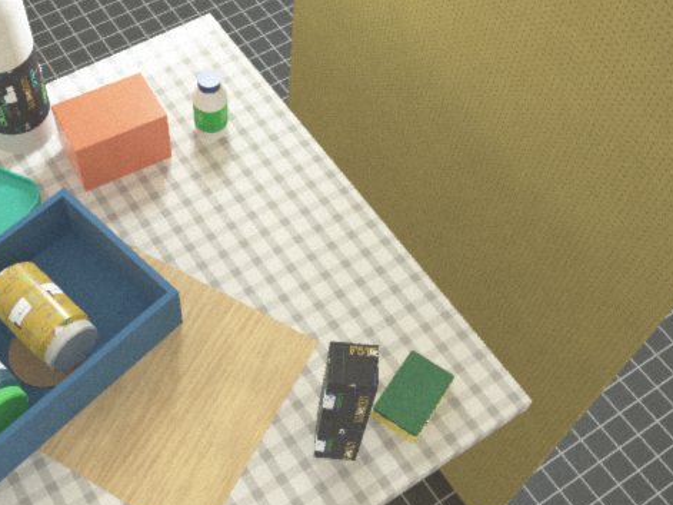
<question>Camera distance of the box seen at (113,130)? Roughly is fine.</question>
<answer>1.09 metres</answer>
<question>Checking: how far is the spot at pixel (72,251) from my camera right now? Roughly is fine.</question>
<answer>1.09 metres</answer>
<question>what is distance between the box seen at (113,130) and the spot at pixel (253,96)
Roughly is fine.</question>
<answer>0.23 metres</answer>
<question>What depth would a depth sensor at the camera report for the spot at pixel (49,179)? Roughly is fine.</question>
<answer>1.15 metres</answer>
